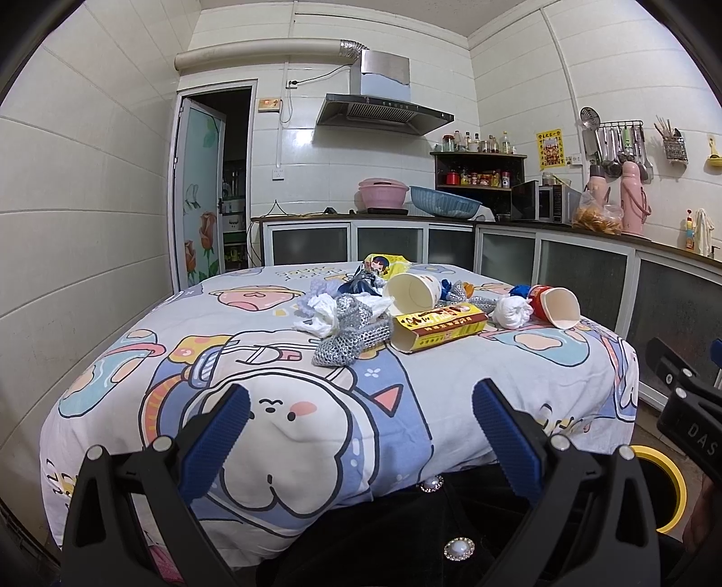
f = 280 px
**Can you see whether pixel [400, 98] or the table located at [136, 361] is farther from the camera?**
Pixel [400, 98].

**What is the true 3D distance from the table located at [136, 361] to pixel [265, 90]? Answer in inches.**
90.0 inches.

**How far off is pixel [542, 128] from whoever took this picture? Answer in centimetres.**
146.1 centimetres.

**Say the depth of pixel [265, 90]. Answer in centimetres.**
158.4 centimetres.

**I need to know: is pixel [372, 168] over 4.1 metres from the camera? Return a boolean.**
False

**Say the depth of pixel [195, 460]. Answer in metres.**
0.062 metres.

